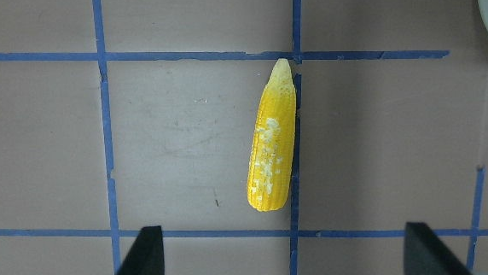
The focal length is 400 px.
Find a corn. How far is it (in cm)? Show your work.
Position in the image: (270, 160)
Edge pixels: (264, 211), (284, 59)
Span in pixels = sqrt((284 - 264)^2 + (211 - 59)^2) = 153 px
Physical span: about 18.0 cm
Depth = focal length * physical span / span in pixels = 400 * 18.0 / 153 = 47.1 cm
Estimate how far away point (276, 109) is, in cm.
43.7
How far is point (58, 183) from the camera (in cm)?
50.9
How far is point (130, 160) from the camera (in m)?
0.502
